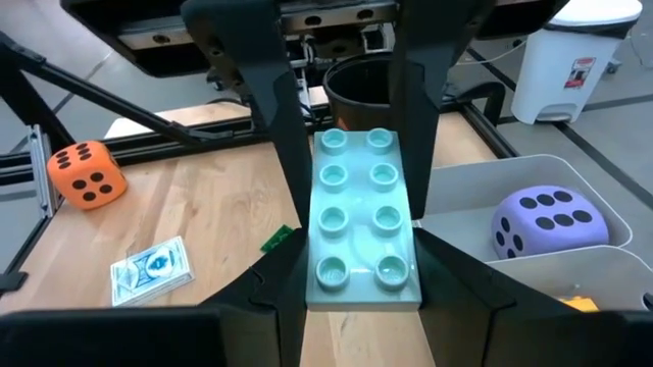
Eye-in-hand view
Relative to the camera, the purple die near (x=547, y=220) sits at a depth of 0.33 m.
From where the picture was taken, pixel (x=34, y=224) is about 0.52 m away.
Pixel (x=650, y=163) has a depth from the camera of 1.64 m.
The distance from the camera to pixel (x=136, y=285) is 0.39 m.
